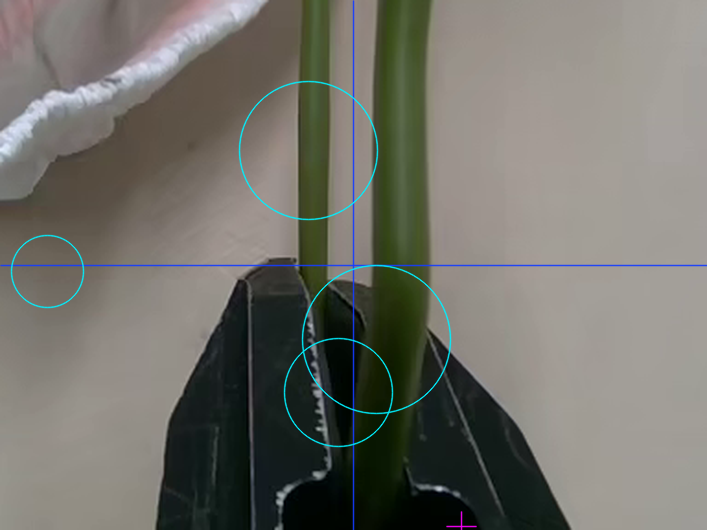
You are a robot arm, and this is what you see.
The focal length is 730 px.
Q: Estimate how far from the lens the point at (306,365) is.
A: 0.070 metres
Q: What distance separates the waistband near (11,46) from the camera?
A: 0.102 metres
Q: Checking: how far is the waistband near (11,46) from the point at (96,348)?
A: 0.055 metres
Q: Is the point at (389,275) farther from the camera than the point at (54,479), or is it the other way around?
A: the point at (54,479)
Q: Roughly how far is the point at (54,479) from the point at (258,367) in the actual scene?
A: 0.072 metres
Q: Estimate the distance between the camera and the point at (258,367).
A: 0.069 metres
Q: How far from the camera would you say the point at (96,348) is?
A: 0.128 metres
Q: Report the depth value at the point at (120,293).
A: 0.132 metres
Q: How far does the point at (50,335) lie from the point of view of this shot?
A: 0.127 metres
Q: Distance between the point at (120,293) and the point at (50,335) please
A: 0.015 metres
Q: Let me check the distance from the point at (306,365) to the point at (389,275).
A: 0.014 metres
